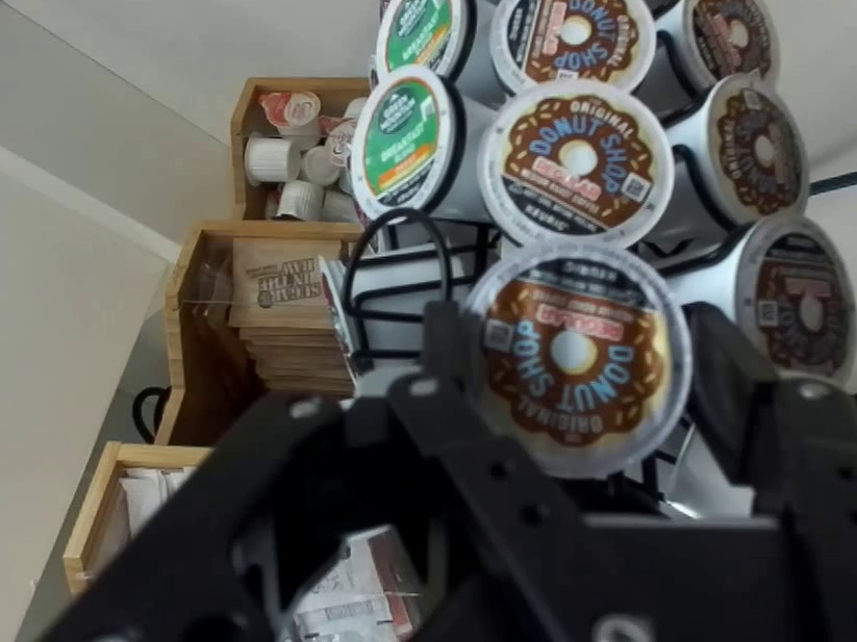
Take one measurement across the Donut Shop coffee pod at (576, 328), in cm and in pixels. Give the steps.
Real span ≈ 5.0 cm
Edge pixels: (564, 244), (599, 479)
Apparent span = √((599 - 564)² + (479 - 244)²) = 238 px
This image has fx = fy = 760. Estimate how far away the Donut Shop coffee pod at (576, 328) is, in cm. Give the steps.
Distance from the camera = focal length · real span / apparent span = 760 · 5.0 / 238 = 16.0 cm
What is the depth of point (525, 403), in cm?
16.1
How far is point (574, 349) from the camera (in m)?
0.16
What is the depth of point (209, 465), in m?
0.10
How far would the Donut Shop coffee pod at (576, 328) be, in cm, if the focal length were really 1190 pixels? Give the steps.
Distance from the camera = focal length · real span / apparent span = 1190 · 5.0 / 238 = 25.0 cm
